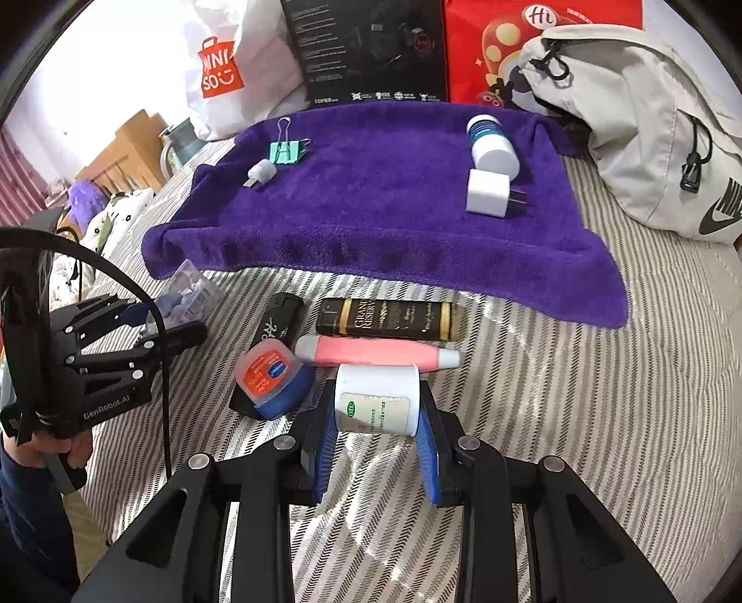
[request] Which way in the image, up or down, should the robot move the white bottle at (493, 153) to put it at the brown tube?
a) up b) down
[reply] b) down
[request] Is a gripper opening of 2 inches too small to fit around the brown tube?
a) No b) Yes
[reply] a) No
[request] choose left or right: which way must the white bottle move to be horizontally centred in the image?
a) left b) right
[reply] a) left
